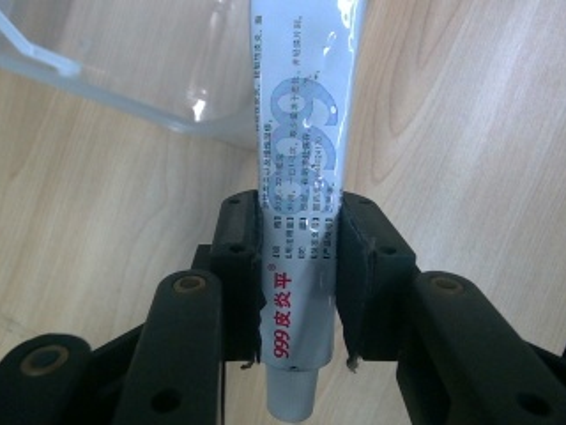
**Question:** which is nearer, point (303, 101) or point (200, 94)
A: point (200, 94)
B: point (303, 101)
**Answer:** B

